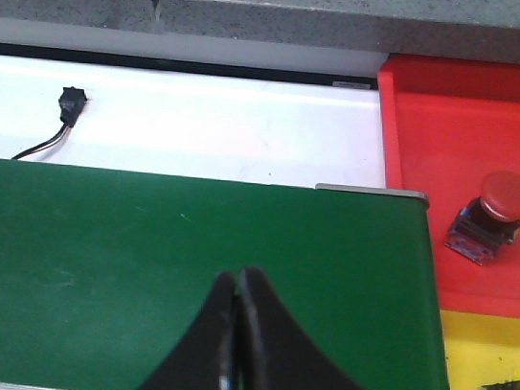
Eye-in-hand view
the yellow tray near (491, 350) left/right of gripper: right
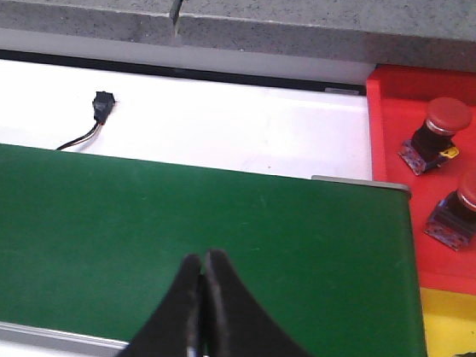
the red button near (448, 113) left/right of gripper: right
